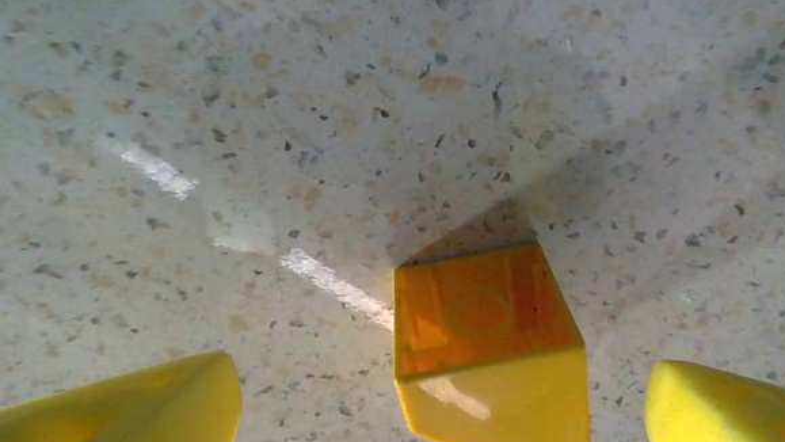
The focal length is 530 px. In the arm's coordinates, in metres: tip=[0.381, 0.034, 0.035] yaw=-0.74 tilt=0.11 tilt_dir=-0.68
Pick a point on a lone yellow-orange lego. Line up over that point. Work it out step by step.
Lone yellow-orange lego: pixel (487, 355)
Going straight down, the gripper lands at: (441, 385)
Offset right in the picture ≈ 0.008 m
Offset up in the picture ≈ 0.010 m
Picture right, in the arm's axes = (cos(yaw), sin(yaw)) = (cos(-0.74), sin(-0.74)) = (0.738, -0.674)
Picture up, in the arm's axes = (-sin(yaw), cos(yaw)) = (0.674, 0.738)
Move = offset right * picture right + offset up * picture up = 0.008 * (0.738, -0.674) + 0.010 * (0.674, 0.738) = (0.013, 0.002) m
New position = tip + move = (0.381, 0.034) + (0.013, 0.002) = (0.394, 0.036) m
Length of the move = sqrt(0.013^2 + 0.002^2) = 0.013 m
Lined up before the move (within 0.02 m)? 0.013 < 0.02, so yes
